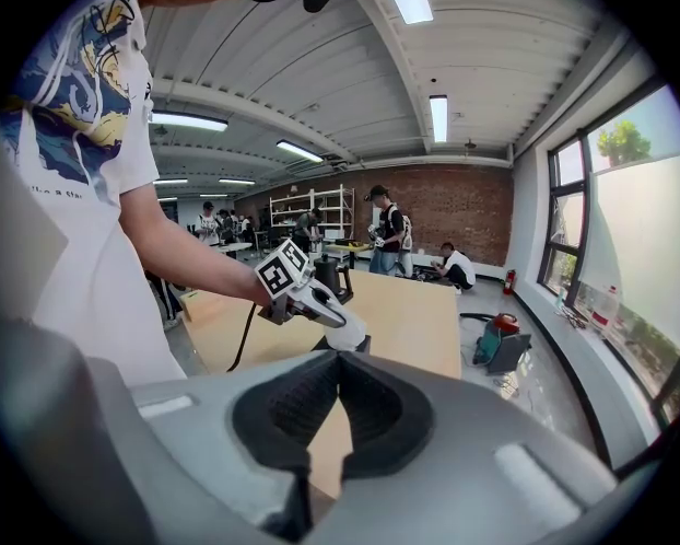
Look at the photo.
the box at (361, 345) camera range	1.2 feet
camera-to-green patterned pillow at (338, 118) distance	No green patterned pillow visible
